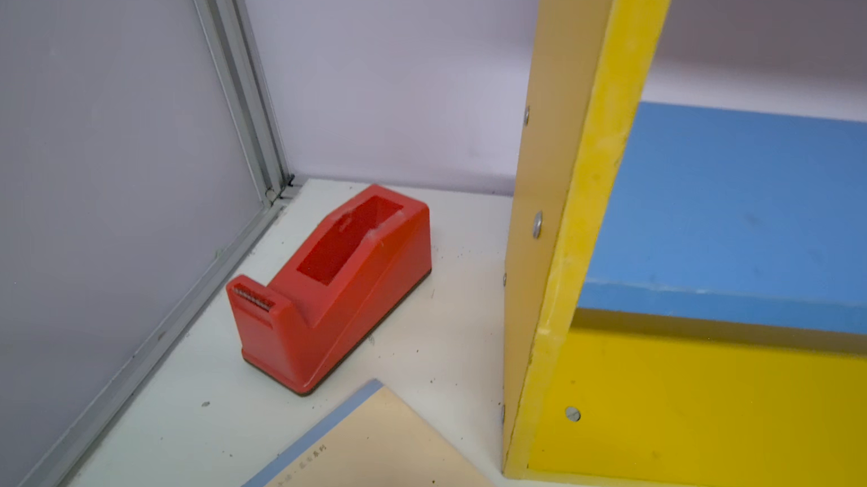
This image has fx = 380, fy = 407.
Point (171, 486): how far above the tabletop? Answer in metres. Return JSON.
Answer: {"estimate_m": 0.000}
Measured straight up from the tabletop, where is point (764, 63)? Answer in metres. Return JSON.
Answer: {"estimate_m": 0.143}
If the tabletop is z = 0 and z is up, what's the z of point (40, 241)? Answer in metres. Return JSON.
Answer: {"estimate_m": 0.081}
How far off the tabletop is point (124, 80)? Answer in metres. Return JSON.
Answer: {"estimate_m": 0.132}
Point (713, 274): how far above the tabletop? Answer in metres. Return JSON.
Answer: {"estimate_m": 0.144}
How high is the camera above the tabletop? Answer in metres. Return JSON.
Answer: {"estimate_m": 0.226}
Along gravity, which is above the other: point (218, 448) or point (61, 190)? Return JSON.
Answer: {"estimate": "point (61, 190)"}
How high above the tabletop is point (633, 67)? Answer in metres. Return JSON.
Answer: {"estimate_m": 0.203}
